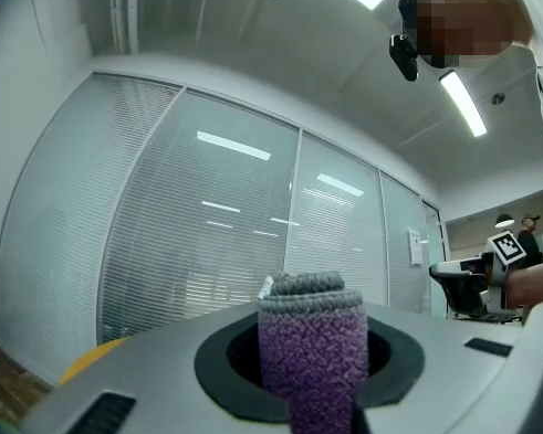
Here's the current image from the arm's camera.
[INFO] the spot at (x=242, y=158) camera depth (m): 1.2
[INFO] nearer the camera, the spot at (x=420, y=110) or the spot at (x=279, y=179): spot at (x=279, y=179)
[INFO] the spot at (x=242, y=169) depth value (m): 1.2
